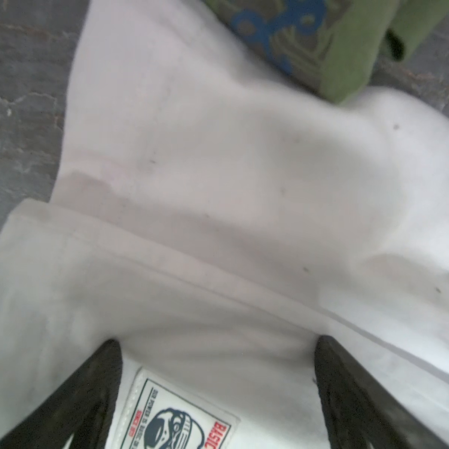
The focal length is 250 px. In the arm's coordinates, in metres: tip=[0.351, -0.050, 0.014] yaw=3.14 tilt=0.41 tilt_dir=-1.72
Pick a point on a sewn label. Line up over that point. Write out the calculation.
Sewn label: pixel (174, 415)
Going straight down, the gripper lands at: (215, 359)
Gap right in the picture ≈ -0.016 m
Gap up in the picture ≈ -0.022 m
Picture right, in the arm's axes = (cos(yaw), sin(yaw)) = (cos(3.14), sin(3.14)) = (-1.000, 0.002)
Picture up, in the arm's axes = (-sin(yaw), cos(yaw)) = (-0.002, -1.000)
Move = gap right · picture right + gap up · picture up = -0.016 · (-1.000, 0.002) + (-0.022) · (-0.002, -1.000) = (0.016, 0.022) m
Goal = tip + move = (0.351, -0.050) + (0.016, 0.022) = (0.367, -0.028) m
Length of the move = √(0.016² + 0.022²) = 0.027 m
Lined up already (within 0.02 m)? 0.027 ≥ 0.02, so no
